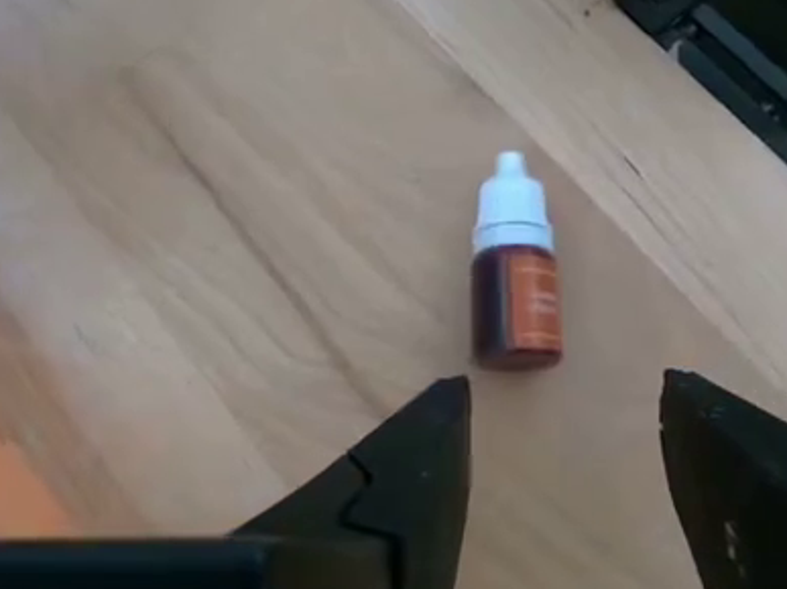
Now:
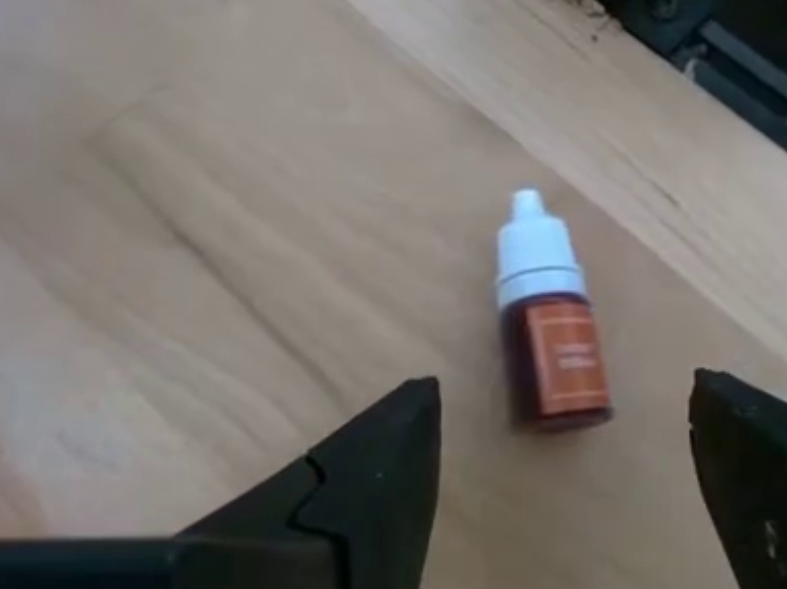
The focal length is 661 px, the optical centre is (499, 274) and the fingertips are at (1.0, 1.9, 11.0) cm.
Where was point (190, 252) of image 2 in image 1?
[196, 181]
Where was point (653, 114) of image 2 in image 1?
[633, 91]
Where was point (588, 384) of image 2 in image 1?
[545, 328]
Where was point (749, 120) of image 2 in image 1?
[725, 104]
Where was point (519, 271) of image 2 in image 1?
[498, 221]
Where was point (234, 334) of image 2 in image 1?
[227, 255]
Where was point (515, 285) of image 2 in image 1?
[493, 233]
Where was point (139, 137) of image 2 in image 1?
[164, 79]
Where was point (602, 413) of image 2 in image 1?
[555, 355]
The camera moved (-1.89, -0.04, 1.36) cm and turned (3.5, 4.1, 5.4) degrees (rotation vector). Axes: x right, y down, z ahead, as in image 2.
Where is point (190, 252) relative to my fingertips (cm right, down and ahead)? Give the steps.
Match in image 1: (196, 181)
Lens distortion: small
Without the rotation = (196, 181) rotated by (-3.5, -4.1, -5.4) degrees = (133, 251)
Disparity in x = 133 - 190 = -57 px
Pixels from centre = 133 - 499 = -366 px
Depth = (focal length × move right - pixels from centre × move ahead) / disparity = (661 × (-1.89) - (-366) × 1.36) / (-57) = (-1249.29 - (-497.76)) / (-57) = -751.53 / (-57) = 13.2 cm
Right of the camera = (x - centre x) × depth / focal length = (190 - 499) × 13.2 / 661 = -6.2 cm
Down from the camera = (y - centre y) × depth / focal length = (252 - 274) × 13.2 / 661 = -0.4 cm
Offset = (right, down, depth) - fingertips = (-6.2, -0.4, 13.2) - (1.0, 1.9, 11.0) = (-7.2, -2.3, 2.2) cm
Between the fingers? no
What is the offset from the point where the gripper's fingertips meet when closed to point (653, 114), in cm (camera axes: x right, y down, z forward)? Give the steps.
Match in image 1: (633, 91)
Lens distortion: small
Without the rotation = (633, 91) rotated by (-3.5, -4.1, -5.4) degrees = (567, 126)
Disparity in x = 567 - 653 = -86 px
Pixels from centre = 567 - 499 = 68 px
Depth = (focal length × move right - pixels from centre × move ahead) / disparity = (661 × (-1.89) - 68 × 1.36) / (-86) = (-1249.29 - 92.48) / (-86) = -1341.77 / (-86) = 15.6 cm
Right of the camera = (x - centre x) × depth / focal length = (653 - 499) × 15.6 / 661 = 3.6 cm
Down from the camera = (y - centre y) × depth / focal length = (114 - 274) × 15.6 / 661 = -3.8 cm
Offset = (right, down, depth) - fingertips = (3.6, -3.8, 15.6) - (1.0, 1.9, 11.0) = (2.6, -5.7, 4.6) cm
Between the fingers? no
